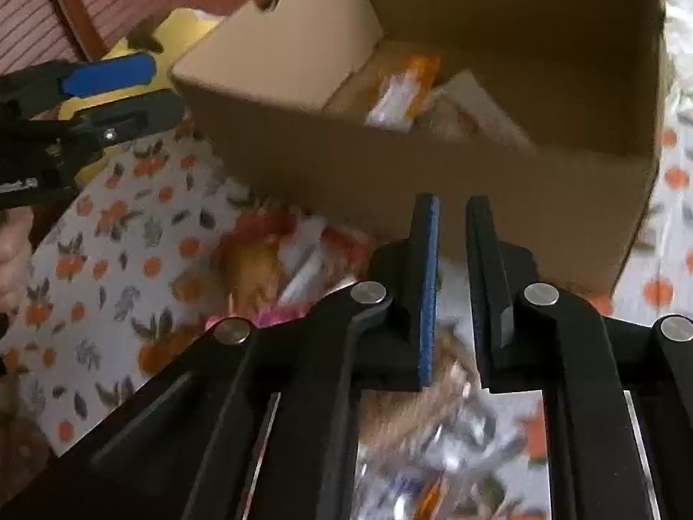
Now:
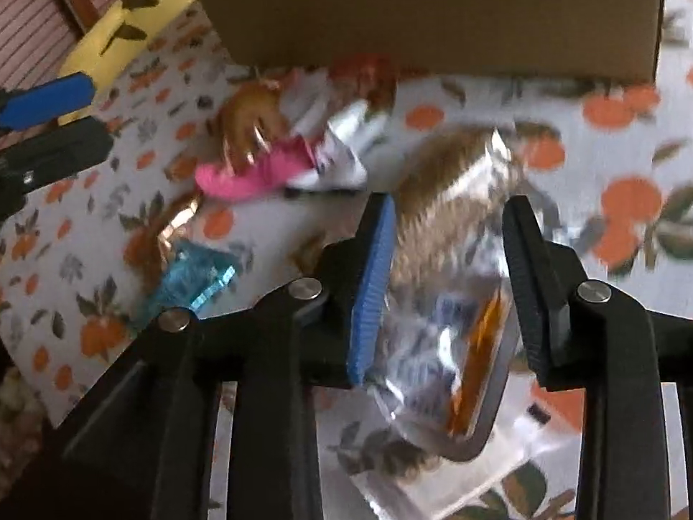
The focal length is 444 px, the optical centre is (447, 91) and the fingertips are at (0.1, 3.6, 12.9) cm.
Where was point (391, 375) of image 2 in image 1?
[361, 516]
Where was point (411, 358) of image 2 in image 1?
[375, 510]
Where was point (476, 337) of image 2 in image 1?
[420, 507]
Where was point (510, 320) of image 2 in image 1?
[446, 500]
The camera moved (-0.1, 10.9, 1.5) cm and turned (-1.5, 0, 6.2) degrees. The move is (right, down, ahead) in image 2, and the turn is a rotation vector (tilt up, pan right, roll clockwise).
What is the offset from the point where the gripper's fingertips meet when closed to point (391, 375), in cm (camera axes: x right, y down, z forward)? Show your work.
Same point in image 1: (361, 516)
Lens distortion: too large to triangulate
Estimated depth ≈ 12.5 cm
Right of the camera ≈ -1.9 cm
Down from the camera ≈ 9.5 cm
Offset = (right, down, depth) - fingertips = (-1.9, 9.5, 12.5) - (0.1, 3.6, 12.9) = (-2.0, 5.9, -0.4) cm
Between the fingers? no
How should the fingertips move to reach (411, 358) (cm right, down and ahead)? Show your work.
Same point in image 1: (375, 510)
Lens distortion: too large to triangulate
Estimated depth ≈ 12.6 cm
Right of the camera ≈ -1.2 cm
Down from the camera ≈ 8.8 cm
Offset = (right, down, depth) - fingertips = (-1.2, 8.8, 12.6) - (0.1, 3.6, 12.9) = (-1.3, 5.2, -0.3) cm
Between the fingers? no
